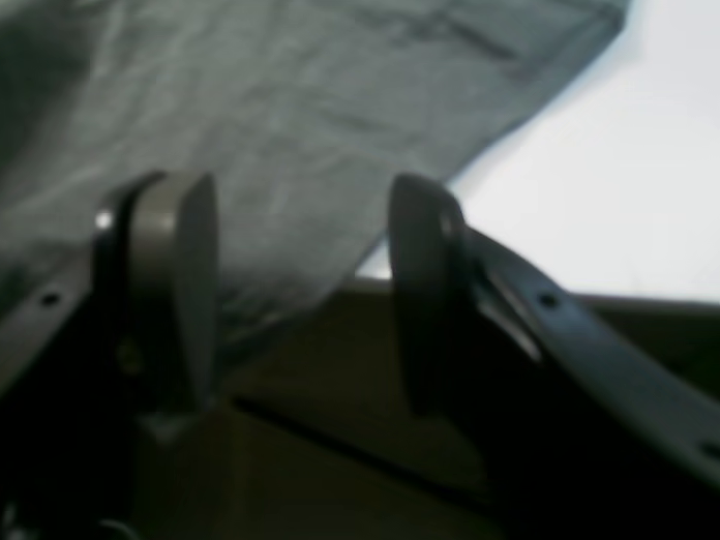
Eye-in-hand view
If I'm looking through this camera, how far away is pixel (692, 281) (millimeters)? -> 161
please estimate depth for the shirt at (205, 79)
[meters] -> 0.143
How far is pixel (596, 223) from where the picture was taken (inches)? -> 6.4
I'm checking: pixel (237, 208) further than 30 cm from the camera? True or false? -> false
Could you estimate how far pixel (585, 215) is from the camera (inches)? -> 6.4
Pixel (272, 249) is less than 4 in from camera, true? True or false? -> false
